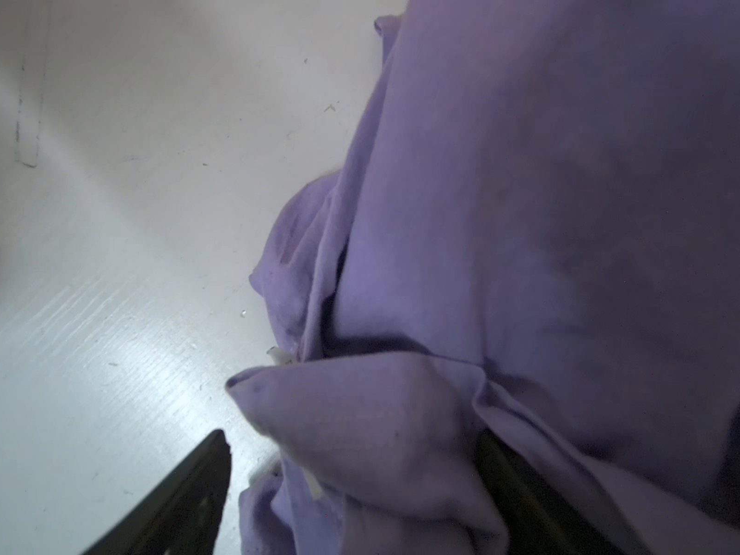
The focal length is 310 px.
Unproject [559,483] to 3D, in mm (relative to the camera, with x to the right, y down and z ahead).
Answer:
(45, 47, 80)

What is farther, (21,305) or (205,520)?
(21,305)

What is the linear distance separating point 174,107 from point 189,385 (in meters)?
0.130

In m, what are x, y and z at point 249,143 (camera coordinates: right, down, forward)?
(-0.062, -0.064, 0.153)

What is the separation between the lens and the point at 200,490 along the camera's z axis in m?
0.075

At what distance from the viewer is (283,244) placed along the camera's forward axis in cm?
14.3

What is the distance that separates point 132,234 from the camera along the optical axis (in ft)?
0.475

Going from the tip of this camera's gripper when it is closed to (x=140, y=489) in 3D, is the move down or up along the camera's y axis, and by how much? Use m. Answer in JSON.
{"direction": "down", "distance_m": 0.045}

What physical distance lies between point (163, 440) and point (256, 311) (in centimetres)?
7.1

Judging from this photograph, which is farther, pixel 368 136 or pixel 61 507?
pixel 61 507

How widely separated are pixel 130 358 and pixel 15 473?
70 mm

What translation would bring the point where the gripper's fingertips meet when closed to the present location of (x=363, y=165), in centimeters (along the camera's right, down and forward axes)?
(0.5, -8.4, 1.0)

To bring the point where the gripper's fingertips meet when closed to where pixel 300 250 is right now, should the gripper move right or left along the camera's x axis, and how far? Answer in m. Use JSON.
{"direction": "left", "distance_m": 0.023}

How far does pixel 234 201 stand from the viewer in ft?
0.495

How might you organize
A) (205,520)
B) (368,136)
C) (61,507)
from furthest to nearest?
(61,507) → (368,136) → (205,520)

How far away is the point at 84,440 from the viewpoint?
13.9cm

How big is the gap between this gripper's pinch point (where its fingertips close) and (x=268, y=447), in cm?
7.3

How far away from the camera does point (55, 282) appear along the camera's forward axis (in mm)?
140

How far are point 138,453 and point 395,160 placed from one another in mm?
169

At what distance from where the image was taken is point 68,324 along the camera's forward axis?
0.140 m

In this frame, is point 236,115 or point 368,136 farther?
point 236,115

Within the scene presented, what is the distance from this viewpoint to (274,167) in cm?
15.4

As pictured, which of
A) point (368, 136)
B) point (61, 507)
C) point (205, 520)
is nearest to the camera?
point (205, 520)

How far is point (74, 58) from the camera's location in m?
0.145

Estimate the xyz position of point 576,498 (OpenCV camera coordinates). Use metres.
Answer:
(0.048, 0.049, 0.078)

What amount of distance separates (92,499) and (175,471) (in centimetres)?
12.0

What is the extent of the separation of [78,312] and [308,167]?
5.11 inches
